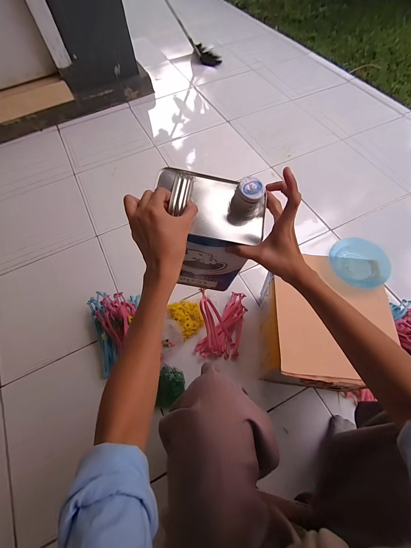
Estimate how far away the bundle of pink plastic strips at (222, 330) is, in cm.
73.7
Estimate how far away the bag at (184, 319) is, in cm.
77.9
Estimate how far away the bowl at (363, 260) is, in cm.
57.8
